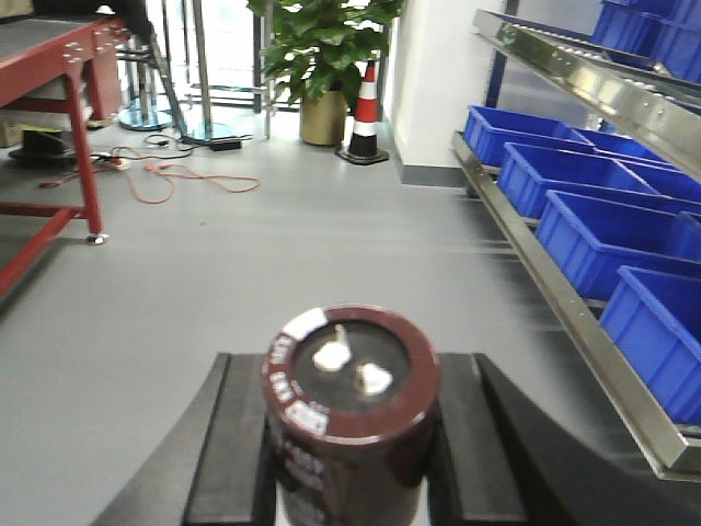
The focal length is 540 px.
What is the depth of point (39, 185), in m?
2.547
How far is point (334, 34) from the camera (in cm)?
292.3
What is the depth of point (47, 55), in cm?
157.0
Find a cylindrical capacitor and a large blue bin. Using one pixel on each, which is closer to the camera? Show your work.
Cylindrical capacitor: pixel (352, 373), depth ≈ 9.9 cm
Large blue bin: pixel (575, 246), depth ≈ 146.0 cm
Compare the depths: 9.9 < 146.0
Closer to the camera: cylindrical capacitor
